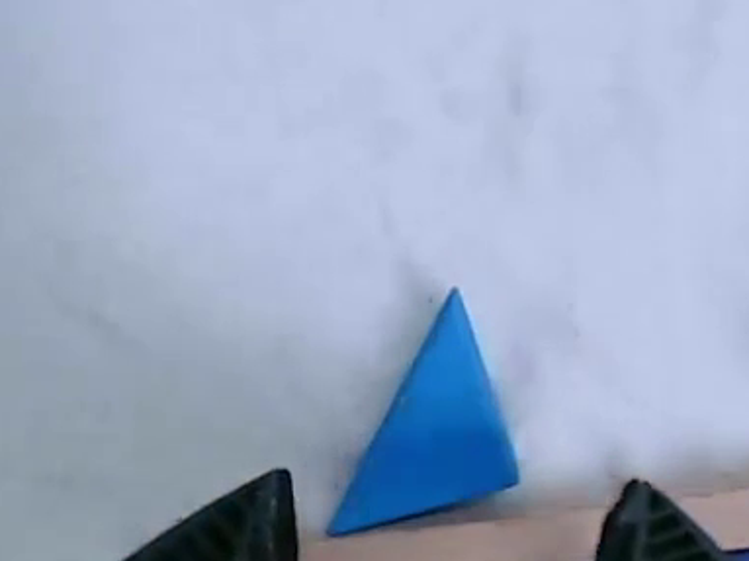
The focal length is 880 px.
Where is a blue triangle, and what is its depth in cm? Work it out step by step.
Location: (440, 452)
Opposite edges: (389, 410), (517, 478)
Size in pixels = √((517 − 389)² + (478 − 410)²) = 145 px
Physical size ≈ 2.3 cm
Distance = focal length × physical size ÷ size in pixels = 880 × 2.3 ÷ 145 = 14.0 cm
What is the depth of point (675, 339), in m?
0.142
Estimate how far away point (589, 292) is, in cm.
14.4
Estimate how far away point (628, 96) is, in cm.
13.9
